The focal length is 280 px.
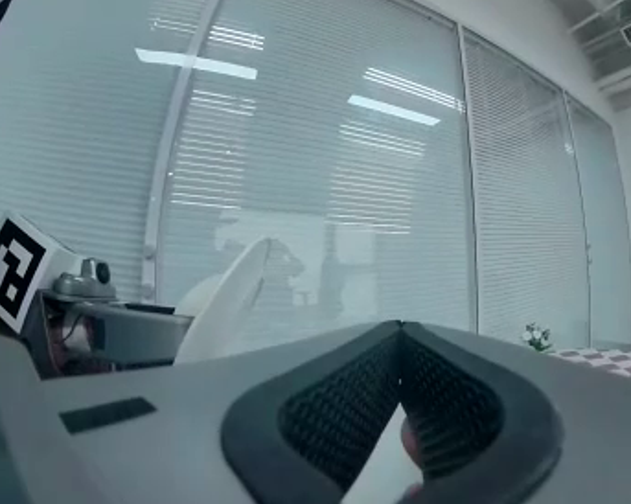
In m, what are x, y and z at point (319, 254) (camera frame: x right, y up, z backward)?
(0.010, -0.009, -0.873)

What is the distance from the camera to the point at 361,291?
0.905 meters

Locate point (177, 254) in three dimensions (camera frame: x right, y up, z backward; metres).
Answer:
(-0.378, -0.017, -0.783)

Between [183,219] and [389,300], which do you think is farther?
[389,300]

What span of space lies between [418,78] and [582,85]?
1.939 m

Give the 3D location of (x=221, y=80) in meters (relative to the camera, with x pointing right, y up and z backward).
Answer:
(-0.324, 0.509, -0.783)

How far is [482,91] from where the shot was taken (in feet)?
3.408

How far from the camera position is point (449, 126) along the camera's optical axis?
3.222 feet

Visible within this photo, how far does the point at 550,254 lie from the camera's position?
3.770 feet

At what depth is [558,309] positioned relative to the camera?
116.4cm

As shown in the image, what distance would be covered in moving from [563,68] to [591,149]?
2.360 ft

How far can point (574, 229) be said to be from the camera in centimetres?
121.8

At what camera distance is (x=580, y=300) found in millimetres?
1224

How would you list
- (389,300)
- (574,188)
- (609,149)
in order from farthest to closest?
(609,149) > (574,188) > (389,300)

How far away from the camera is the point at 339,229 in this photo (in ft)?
2.904

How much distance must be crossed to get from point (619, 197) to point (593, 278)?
40.85 inches

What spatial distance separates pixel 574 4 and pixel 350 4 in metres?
2.578

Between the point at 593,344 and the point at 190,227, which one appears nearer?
the point at 190,227

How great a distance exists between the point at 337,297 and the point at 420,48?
109.6 centimetres

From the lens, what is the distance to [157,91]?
738 mm

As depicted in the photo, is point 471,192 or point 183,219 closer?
point 183,219

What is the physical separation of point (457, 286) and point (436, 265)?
13.0 centimetres

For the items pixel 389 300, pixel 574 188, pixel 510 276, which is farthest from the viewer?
pixel 574 188
